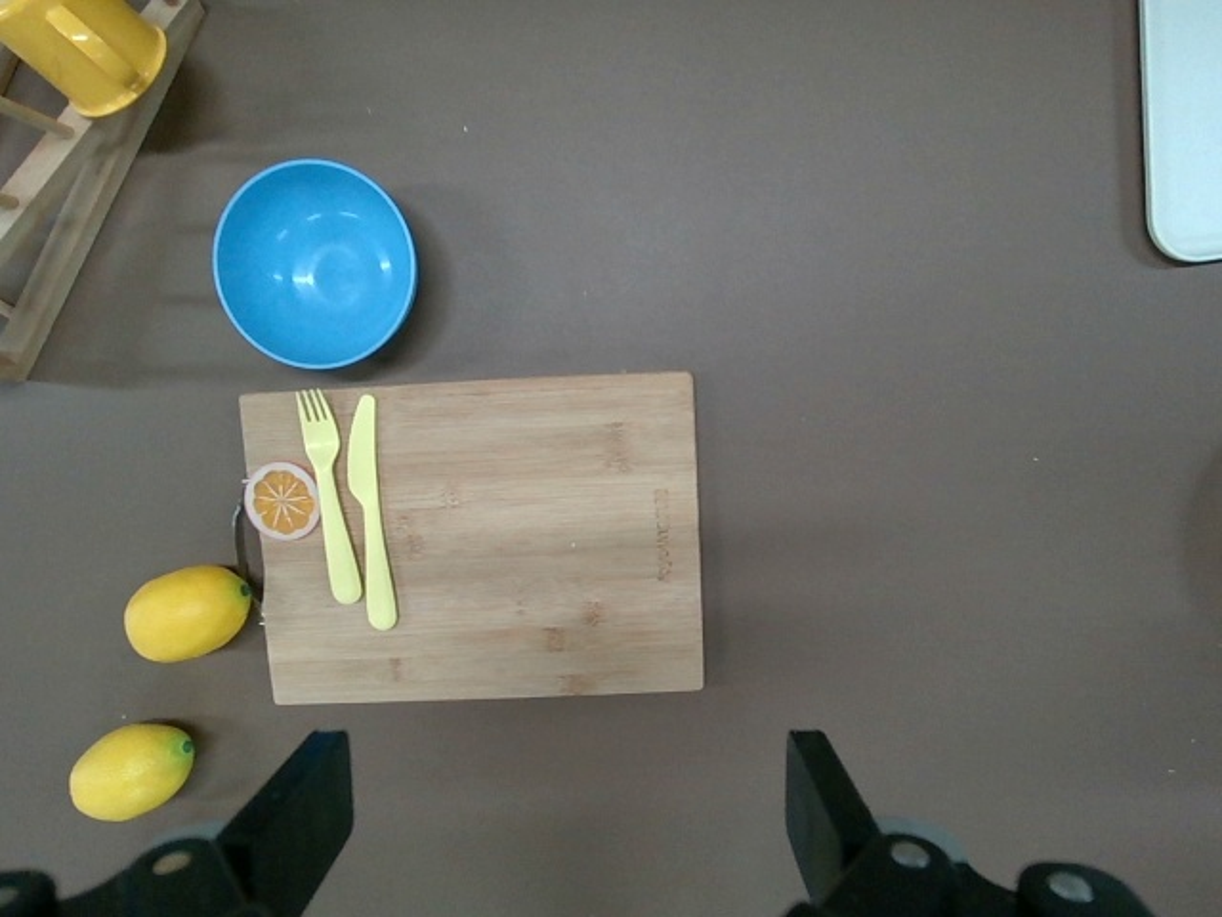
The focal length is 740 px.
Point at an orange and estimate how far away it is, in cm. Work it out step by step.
Pixel: (281, 491)
Endpoints: (281, 463), (281, 539)
Size in the image = 539 - 463 = 76 px
True size: about 5.6 cm
Distance from the camera = focal length * true size / size in the image = 740 * 5.6 / 76 = 54.5 cm
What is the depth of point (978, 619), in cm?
55.9
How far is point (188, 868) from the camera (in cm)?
10.2
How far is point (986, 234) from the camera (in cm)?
52.6
